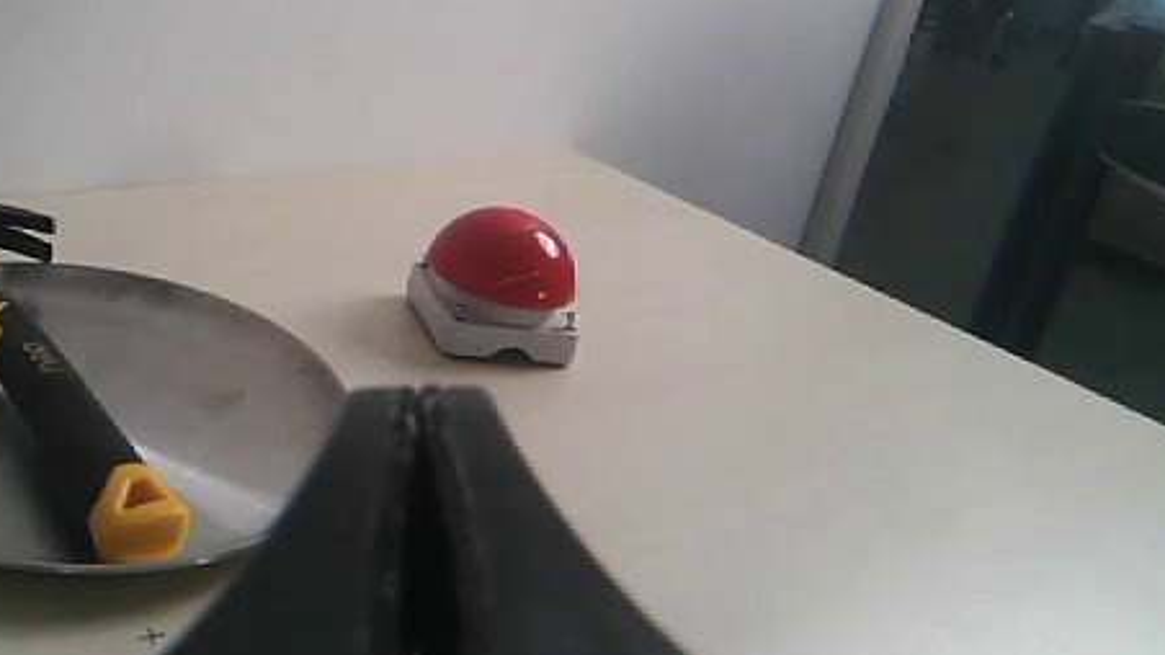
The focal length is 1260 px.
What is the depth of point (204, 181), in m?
0.914
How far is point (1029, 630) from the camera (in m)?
0.588
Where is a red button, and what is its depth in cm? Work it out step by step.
Position in the image: (503, 256)
Endpoints: (432, 244), (572, 267)
Apparent size = sqrt((572 - 432)^2 + (267 - 244)^2) = 142 px
Actual size ≈ 8.2 cm
Depth = focal length * actual size / apparent size = 1260 * 8.2 / 142 = 72.8 cm
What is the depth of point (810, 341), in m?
0.881
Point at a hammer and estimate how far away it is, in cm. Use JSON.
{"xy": [137, 522], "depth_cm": 46.3}
